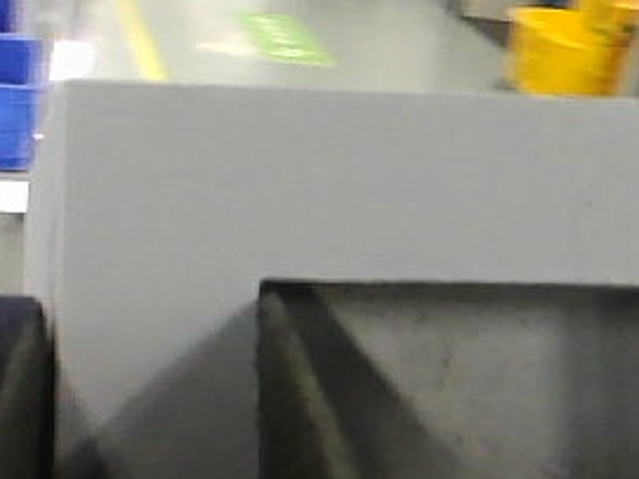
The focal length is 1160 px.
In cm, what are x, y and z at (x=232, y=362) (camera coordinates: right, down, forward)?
(-0.9, 1.2, 12.0)

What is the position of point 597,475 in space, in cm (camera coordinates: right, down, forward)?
(3.2, 2.7, 15.0)

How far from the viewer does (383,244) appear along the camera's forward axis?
0.130 meters

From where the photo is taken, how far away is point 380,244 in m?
0.130

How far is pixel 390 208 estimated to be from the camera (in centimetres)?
13.0

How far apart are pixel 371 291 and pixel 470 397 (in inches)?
0.71

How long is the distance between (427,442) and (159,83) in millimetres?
51

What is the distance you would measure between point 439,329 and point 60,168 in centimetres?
4.9

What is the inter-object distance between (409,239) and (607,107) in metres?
0.031

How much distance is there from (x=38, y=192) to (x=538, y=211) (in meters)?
0.058

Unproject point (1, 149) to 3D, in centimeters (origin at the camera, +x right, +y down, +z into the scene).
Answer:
(-55.3, -15.1, 198.6)

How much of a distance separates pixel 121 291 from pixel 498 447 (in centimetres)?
5.2

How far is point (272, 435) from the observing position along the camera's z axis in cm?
11.2

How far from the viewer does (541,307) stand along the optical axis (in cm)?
14.6

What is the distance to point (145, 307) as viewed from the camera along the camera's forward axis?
0.384ft

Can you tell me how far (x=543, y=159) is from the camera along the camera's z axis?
0.453 feet

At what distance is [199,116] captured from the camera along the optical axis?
123 millimetres

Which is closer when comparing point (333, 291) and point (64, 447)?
point (64, 447)

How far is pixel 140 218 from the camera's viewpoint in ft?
0.388

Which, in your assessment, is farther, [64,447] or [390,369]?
[390,369]
